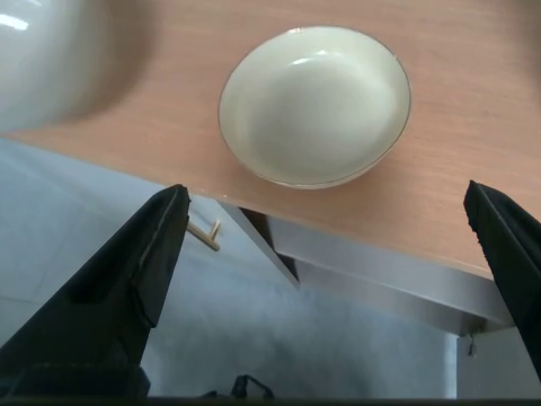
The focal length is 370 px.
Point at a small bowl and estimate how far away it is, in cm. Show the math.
Pixel: (315, 108)
Endpoints: (251, 170), (379, 42)
Span in pixels = sqrt((379 - 251)^2 + (170 - 42)^2) = 181 px
Actual span ≈ 14.7 cm
Distance = focal length * actual span / span in pixels = 370 * 14.7 / 181 = 30.0 cm
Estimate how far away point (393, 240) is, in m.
0.259
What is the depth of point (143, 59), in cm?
37.6
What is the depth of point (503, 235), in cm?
9.8
